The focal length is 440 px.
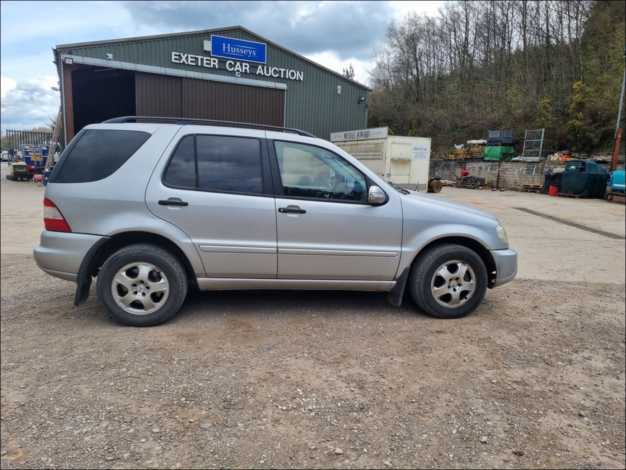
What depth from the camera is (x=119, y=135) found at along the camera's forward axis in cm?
393

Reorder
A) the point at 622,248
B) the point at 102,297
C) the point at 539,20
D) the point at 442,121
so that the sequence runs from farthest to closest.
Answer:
1. the point at 442,121
2. the point at 622,248
3. the point at 102,297
4. the point at 539,20

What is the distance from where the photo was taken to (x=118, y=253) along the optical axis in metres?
3.77

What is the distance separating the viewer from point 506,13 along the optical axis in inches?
110

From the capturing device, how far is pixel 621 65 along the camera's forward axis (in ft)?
14.4

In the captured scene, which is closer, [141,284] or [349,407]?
[349,407]

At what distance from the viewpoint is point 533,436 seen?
8.26 ft

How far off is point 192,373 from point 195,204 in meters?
1.45

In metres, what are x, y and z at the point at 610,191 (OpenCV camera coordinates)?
(12.07, -1.77, 17.92)

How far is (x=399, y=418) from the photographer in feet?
8.62

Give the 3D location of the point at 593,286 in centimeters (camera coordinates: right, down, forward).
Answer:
(362, 66, 570)

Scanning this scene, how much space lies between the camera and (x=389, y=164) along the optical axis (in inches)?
731

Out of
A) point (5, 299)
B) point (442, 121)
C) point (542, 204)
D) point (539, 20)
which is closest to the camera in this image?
point (539, 20)

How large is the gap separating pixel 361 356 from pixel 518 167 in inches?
952

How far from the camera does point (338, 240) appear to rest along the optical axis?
13.2ft

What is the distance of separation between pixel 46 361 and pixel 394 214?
3.03m

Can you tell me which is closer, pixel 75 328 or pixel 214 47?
pixel 75 328

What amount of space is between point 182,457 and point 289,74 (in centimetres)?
1870

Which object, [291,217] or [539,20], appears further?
[291,217]

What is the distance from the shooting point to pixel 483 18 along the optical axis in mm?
3211

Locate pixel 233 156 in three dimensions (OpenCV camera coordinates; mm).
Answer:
(-727, -717, 4031)

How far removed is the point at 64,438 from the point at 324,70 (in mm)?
19670

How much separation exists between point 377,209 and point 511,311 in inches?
74.2
